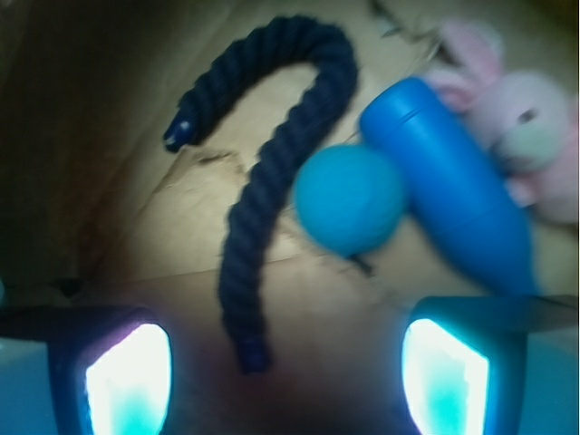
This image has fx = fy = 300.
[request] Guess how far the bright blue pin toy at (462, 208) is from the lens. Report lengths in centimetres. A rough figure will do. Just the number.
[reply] 10
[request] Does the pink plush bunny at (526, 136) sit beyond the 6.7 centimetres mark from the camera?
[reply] yes
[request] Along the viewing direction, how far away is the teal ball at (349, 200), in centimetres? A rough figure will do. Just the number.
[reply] 10
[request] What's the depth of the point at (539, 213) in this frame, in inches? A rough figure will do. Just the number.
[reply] 5
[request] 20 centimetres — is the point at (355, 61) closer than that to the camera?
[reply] yes
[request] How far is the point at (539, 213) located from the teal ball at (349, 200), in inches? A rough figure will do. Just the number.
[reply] 3
